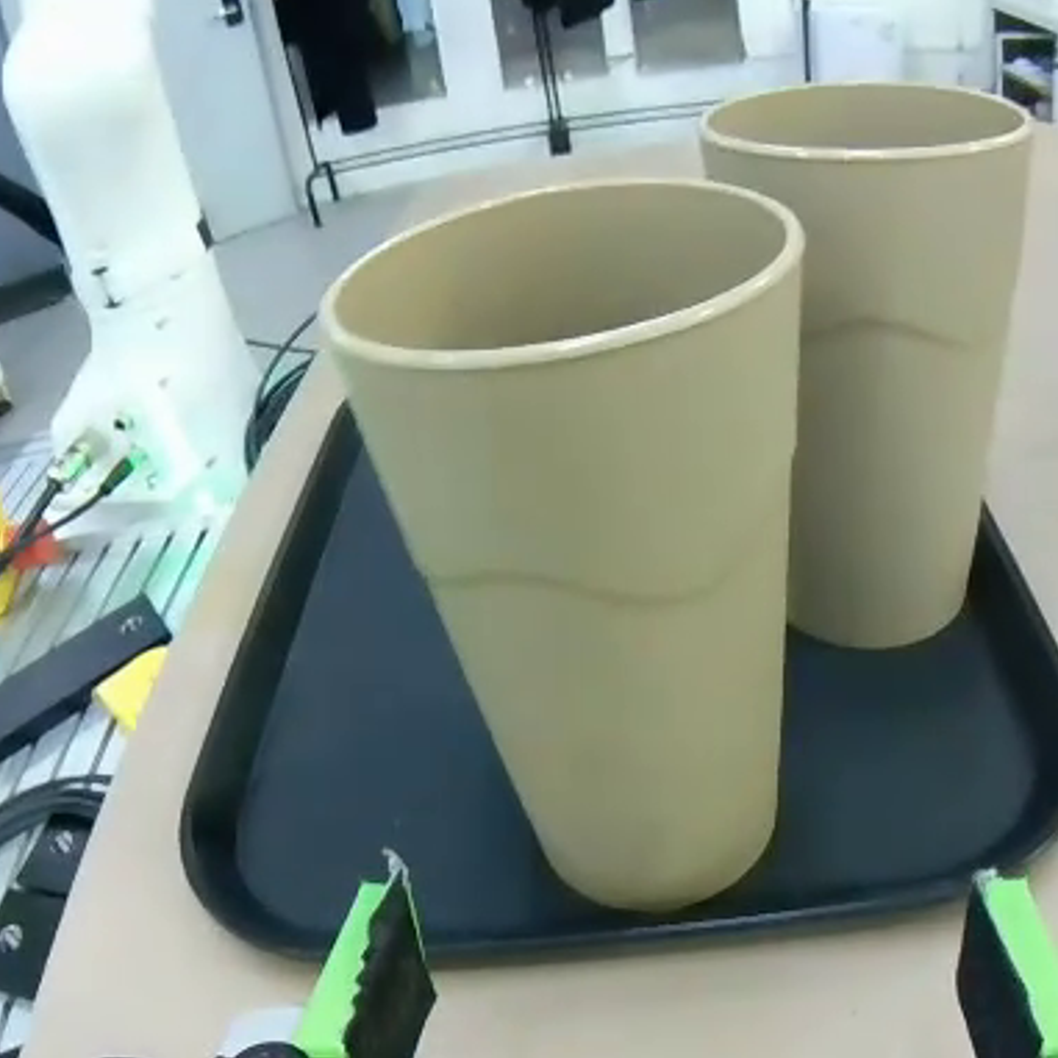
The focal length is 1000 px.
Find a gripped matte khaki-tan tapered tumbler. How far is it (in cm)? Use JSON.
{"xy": [567, 362], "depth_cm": 13.8}
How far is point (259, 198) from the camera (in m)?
3.56
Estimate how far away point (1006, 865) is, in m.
0.24
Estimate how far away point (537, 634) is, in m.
0.18
